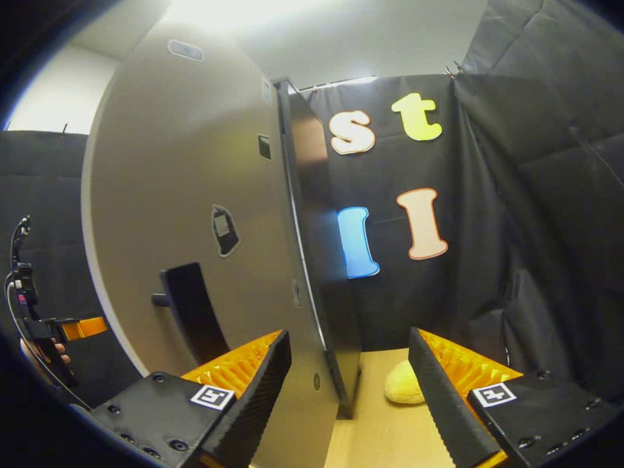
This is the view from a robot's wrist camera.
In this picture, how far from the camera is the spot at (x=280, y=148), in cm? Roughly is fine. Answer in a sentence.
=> The distance between the lens and the spot at (x=280, y=148) is 39 centimeters.
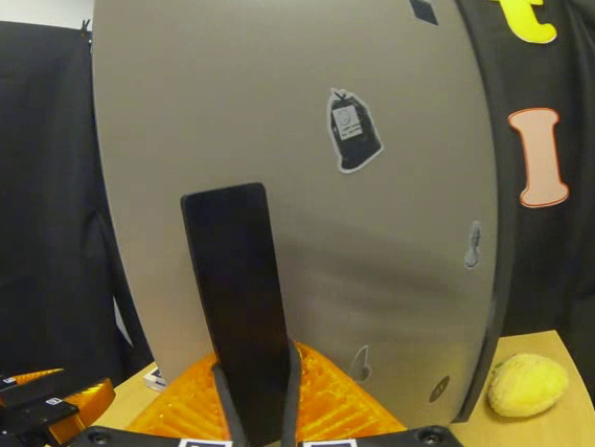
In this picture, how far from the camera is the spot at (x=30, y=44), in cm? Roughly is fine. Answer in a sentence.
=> The distance between the lens and the spot at (x=30, y=44) is 62 centimeters.
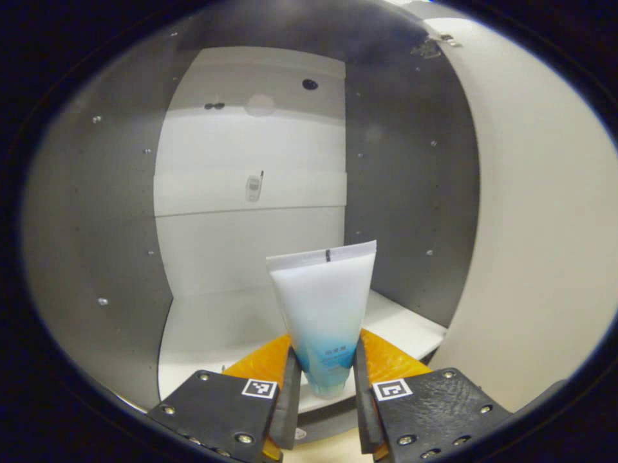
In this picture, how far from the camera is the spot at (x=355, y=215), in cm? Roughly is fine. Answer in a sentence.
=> The distance between the lens and the spot at (x=355, y=215) is 39 centimeters.
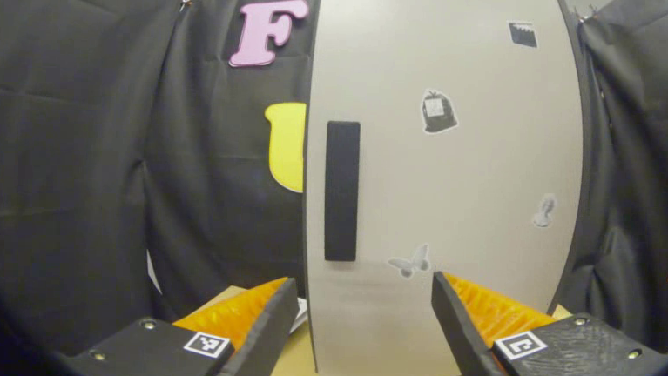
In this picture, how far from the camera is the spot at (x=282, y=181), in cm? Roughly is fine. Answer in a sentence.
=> The distance between the lens and the spot at (x=282, y=181) is 87 centimeters.
